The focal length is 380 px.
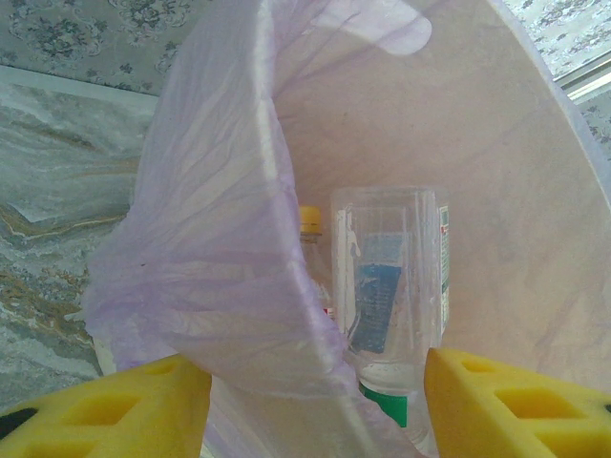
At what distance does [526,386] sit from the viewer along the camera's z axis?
69 millimetres

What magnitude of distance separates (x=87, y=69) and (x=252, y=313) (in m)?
0.392

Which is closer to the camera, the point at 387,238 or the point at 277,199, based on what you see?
the point at 277,199

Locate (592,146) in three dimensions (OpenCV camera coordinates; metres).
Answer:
(0.174, -0.051, 0.229)

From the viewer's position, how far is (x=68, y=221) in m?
0.311

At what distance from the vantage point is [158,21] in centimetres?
32.7

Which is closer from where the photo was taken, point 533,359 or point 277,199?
point 277,199

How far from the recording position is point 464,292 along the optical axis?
11.39 inches

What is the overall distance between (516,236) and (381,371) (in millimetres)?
151

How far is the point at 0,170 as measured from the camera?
0.293 meters

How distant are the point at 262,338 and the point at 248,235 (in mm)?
20

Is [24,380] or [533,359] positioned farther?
[24,380]

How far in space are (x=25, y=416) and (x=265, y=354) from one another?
4.1cm

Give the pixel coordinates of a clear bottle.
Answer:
(391,286)

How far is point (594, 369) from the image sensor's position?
21.7cm

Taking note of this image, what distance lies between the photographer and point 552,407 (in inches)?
2.63

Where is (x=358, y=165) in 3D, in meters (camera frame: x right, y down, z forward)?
(0.040, -0.053, 0.310)

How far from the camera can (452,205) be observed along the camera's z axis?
290 millimetres
